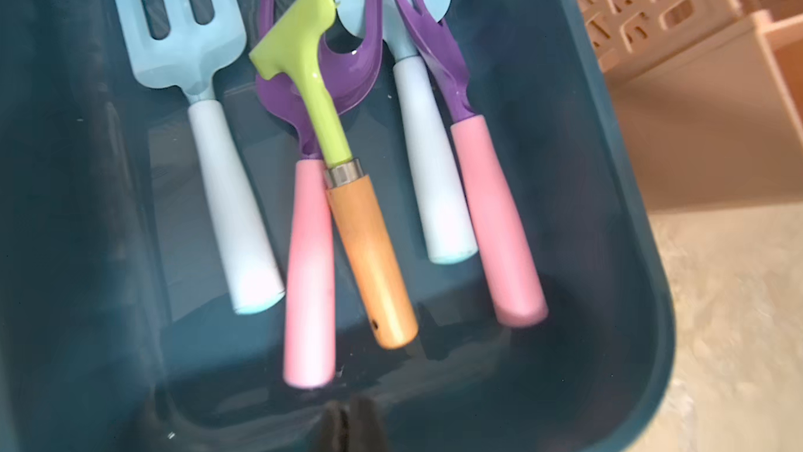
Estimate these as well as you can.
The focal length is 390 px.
> How much more forward travel do the fingers need to be level with the brown handle located at (355, 207)?
Approximately 3.7 inches
> If the end effector should aim straight at the brown handle located at (355, 207), what in-plane move is needed?
Right 0.0 inches, up 0.2 inches
